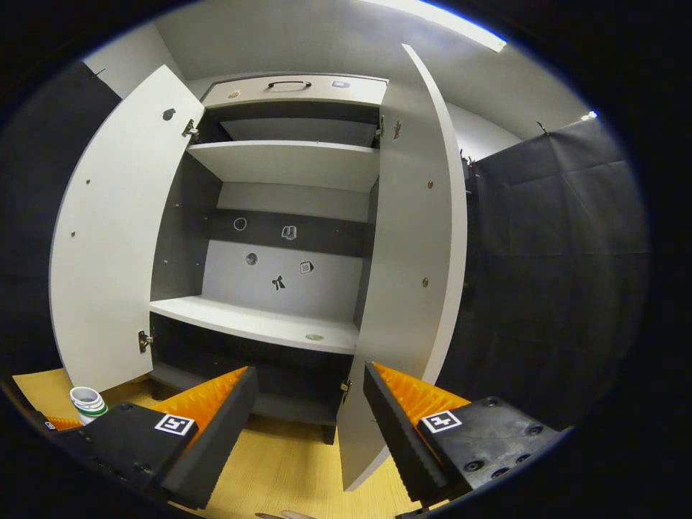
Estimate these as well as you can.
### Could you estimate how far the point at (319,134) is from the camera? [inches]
roughly 24.8 in

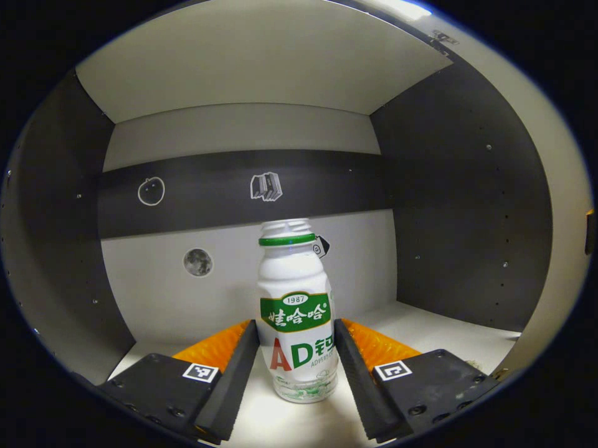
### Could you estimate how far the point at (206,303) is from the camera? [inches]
roughly 9.5 in

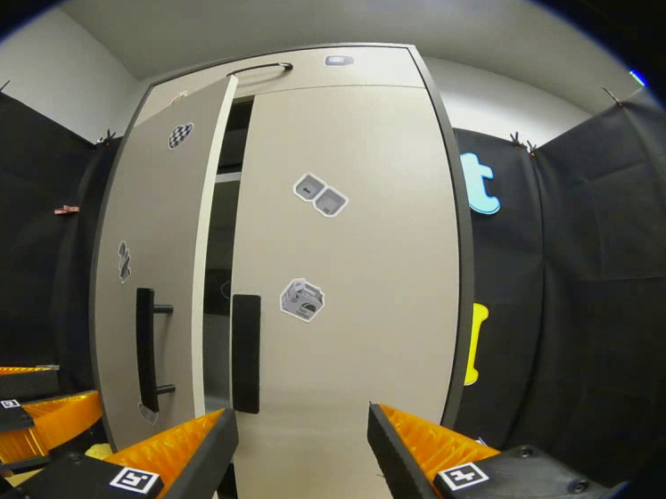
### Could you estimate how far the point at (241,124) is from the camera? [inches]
roughly 18.0 in

